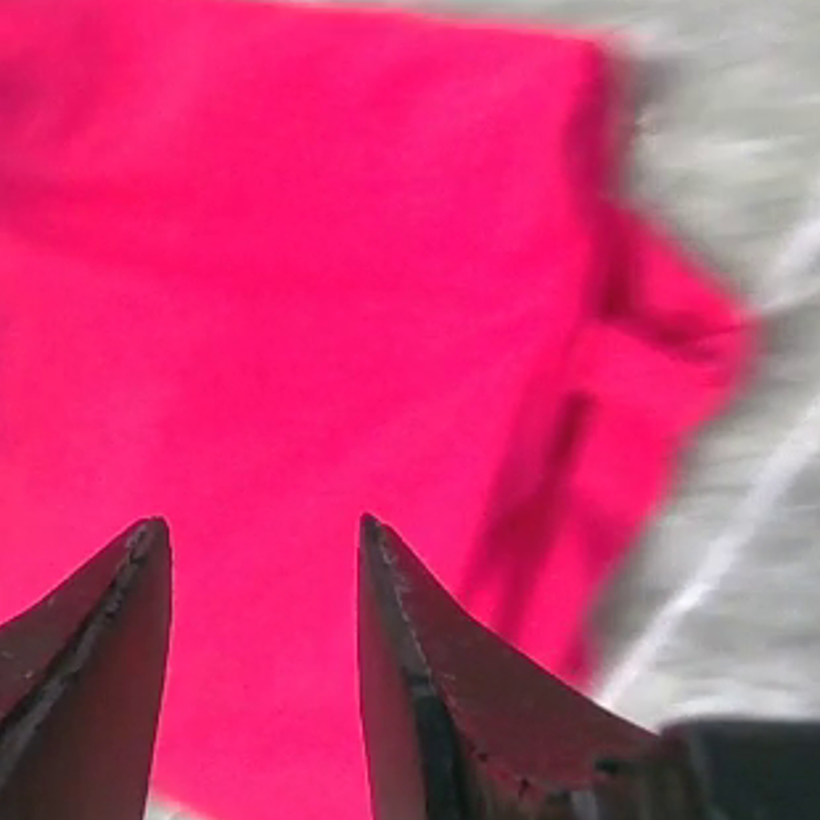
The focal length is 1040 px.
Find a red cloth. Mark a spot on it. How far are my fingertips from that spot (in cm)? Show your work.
Where the fingertips would meet: at (258, 545), depth ≈ 14.9 cm
Red cloth: at (260, 273), depth ≈ 25.3 cm
Ahead = object depth − fingertip depth = 25.3 − 14.9 = 10.4 cm
Right of the fingertips ≈ -0.3 cm
Down from the fingertips ≈ -5.3 cm
Total distance = √(ahead² + right² + down²) = √(10.4² + (-0.3)² + (-5.3)²) = 11.7 cm
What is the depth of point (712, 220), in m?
0.222
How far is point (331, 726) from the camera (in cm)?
26.8
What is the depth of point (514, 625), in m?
0.233
